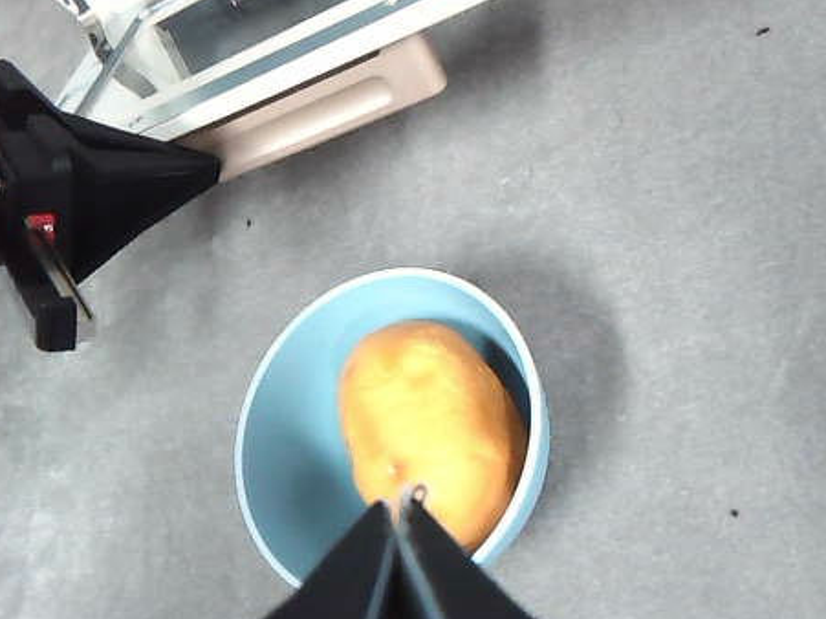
**Give the true size of the beige handle seen at (398, 77) along its longest axis. A rough figure will do. Reply in plain English.**
close to 103 mm

**Say how far the blue bowl seen at (301, 500) is from the beige handle seen at (398, 77). A rough figure will do. Reply in plain English.**
It's about 175 mm.

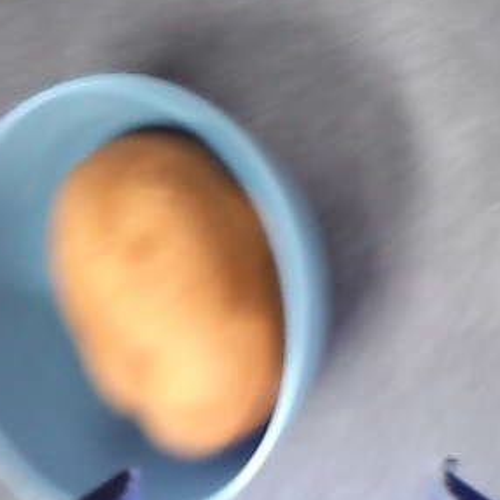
**Give the true size of the potato seen at (161, 256) along its longest axis. A rough figure will do. Reply in plain English.**
close to 90 mm

**Say how far the potato seen at (161, 256) is from the blue bowl seen at (37, 418). A rough figure will do. Reply in plain English.**
It's about 79 mm.

